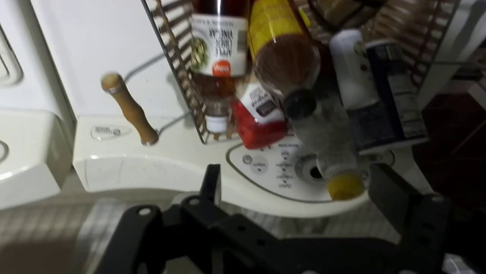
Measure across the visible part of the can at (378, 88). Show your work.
Real size ≈ 13.7 cm
Edges: (367, 43), (393, 148)
Size in pixels = sqrt((393 - 367)^2 + (148 - 43)^2) = 108 px
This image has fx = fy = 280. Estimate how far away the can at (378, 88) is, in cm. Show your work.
Distance from the camera = focal length * real size / size in pixels = 280 * 13.7 / 108 = 35.5 cm
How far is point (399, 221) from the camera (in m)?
0.131
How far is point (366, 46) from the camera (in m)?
0.357
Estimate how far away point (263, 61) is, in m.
0.290
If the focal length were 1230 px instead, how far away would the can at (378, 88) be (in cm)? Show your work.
Distance from the camera = focal length * real size / size in pixels = 1230 * 13.7 / 108 = 156.0 cm
